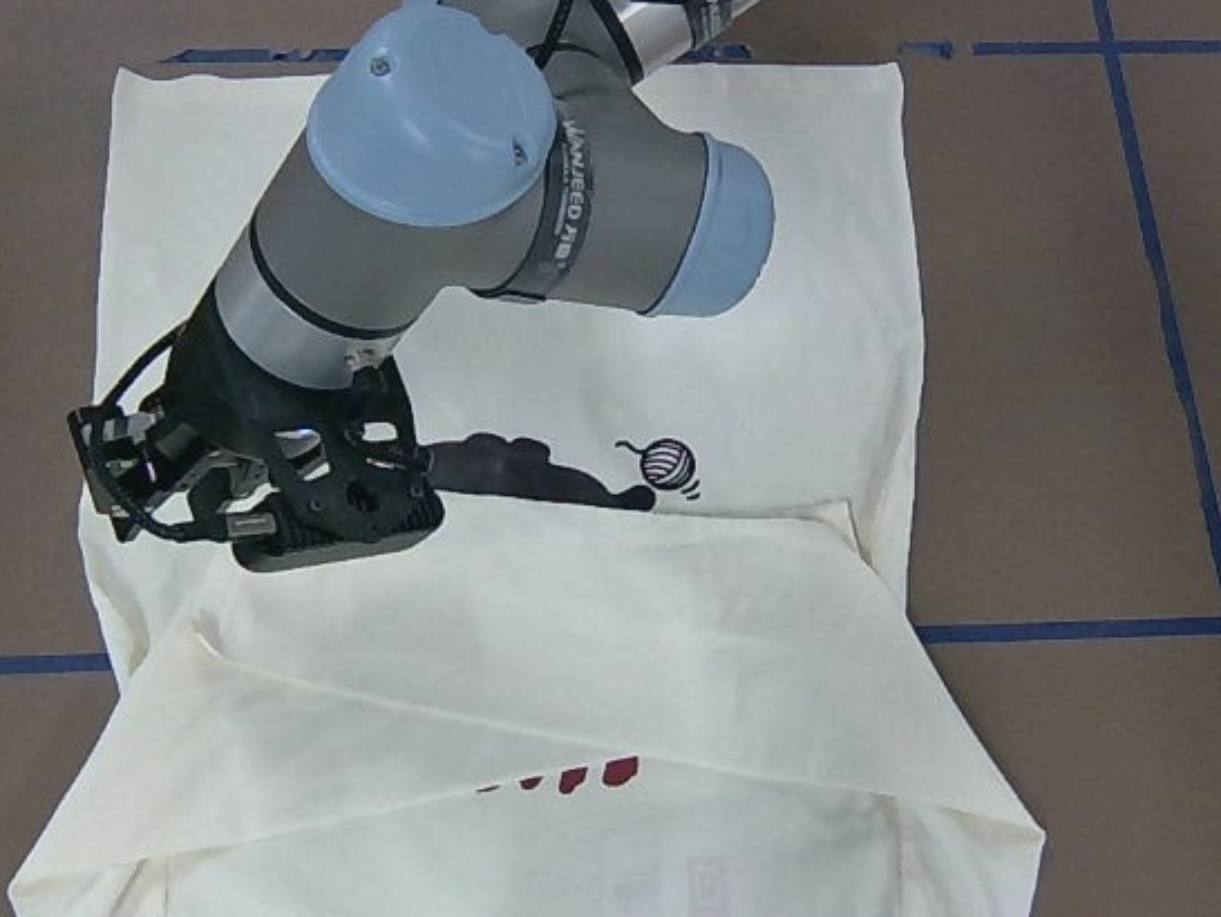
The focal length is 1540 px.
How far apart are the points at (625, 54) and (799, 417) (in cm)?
28.0
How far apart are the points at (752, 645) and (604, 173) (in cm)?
33.6
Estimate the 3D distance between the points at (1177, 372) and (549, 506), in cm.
38.8
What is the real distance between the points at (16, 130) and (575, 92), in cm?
49.3
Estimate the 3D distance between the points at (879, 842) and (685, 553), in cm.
18.3
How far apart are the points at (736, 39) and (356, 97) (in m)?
0.544
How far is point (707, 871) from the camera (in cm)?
78.7
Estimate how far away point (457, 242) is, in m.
0.551
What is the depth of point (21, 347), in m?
0.892
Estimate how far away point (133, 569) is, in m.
0.839
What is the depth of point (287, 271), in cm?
57.0
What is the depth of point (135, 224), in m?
0.924
